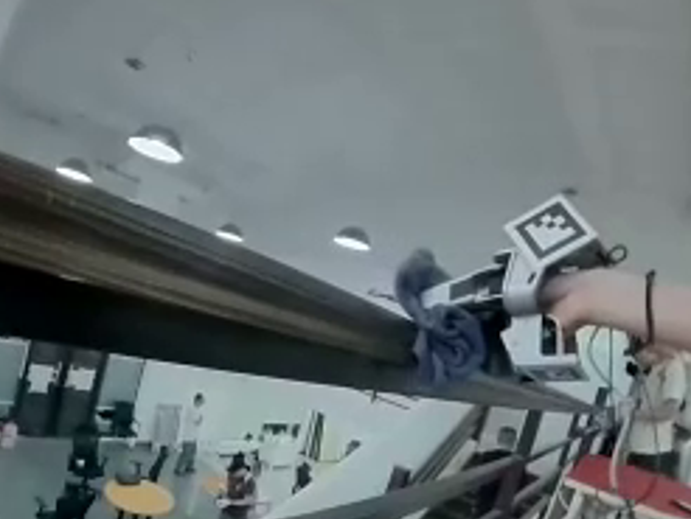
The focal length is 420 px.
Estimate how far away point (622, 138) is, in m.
3.351
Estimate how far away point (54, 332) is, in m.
0.211
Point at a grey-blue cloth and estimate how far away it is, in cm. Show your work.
Location: (448, 346)
Edge pixels: (421, 250), (458, 379)
Size in the image = sqrt((458 - 421)**2 + (379 - 250)**2) = 134 px
True size ~ 15.3 cm
Distance from the camera = focal length * true size / size in the image = 420 * 15.3 / 134 = 48.0 cm
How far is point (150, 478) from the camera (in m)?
6.800
